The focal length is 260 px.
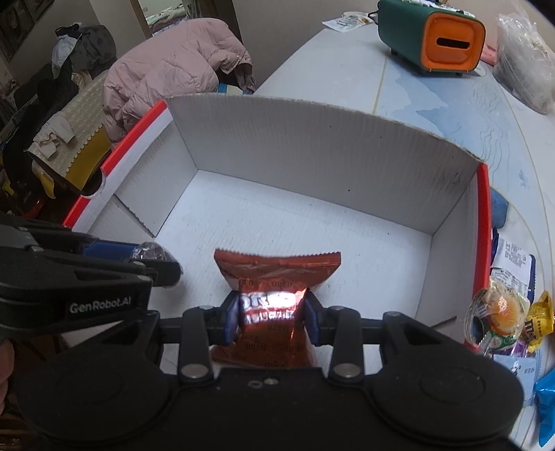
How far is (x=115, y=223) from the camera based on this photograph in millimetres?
204

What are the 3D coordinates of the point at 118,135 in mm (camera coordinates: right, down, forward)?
(-571, -376, 781)

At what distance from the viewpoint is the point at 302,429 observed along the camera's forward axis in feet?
0.130

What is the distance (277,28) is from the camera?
2.638ft

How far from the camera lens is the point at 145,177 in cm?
22.1

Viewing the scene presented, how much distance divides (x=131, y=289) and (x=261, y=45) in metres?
1.185

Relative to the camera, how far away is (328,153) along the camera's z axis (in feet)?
0.649

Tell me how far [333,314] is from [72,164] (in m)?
1.664

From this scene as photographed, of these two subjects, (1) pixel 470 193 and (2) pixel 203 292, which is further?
(2) pixel 203 292

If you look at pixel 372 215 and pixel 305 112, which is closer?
pixel 305 112

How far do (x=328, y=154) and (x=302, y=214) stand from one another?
0.070 meters

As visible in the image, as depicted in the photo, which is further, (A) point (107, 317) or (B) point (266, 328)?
(B) point (266, 328)

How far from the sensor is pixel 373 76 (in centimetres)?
35.9

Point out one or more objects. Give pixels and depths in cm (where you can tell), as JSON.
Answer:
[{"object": "foil snack", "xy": [147, 251], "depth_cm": 17.4}, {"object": "blue packet", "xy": [546, 395]}, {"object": "green-orange container", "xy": [433, 34]}, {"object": "yellow packet", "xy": [537, 322]}, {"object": "red Oreo packet", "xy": [275, 274], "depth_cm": 15.1}, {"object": "jelly cup", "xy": [499, 312]}]

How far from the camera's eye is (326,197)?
24.6cm

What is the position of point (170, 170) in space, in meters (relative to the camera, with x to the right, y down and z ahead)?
(-0.109, -0.070, 0.253)

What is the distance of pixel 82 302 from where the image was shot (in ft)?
0.231

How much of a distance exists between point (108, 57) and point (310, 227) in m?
1.785
